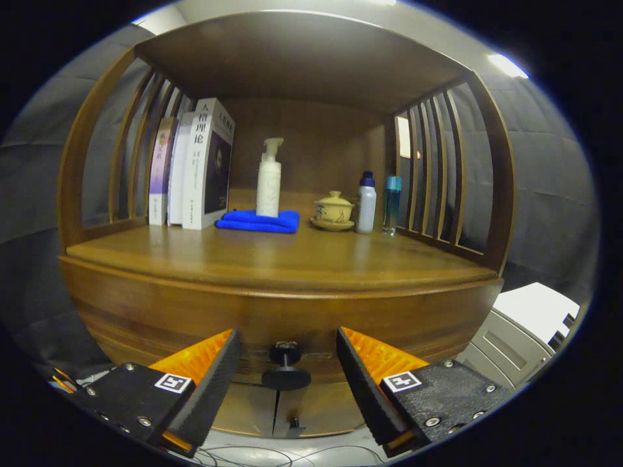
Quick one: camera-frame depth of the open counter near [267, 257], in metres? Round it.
0.21 metres, roughly.

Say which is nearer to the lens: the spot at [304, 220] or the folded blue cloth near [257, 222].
The folded blue cloth near [257, 222], I think.

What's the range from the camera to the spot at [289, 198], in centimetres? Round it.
I'd estimate 49 centimetres.

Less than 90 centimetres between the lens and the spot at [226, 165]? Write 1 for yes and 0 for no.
1

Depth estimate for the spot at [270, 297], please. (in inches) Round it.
The camera is 6 inches from the spot at [270, 297].

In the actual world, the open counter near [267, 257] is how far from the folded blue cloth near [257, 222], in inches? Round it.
Looks like 6 inches.

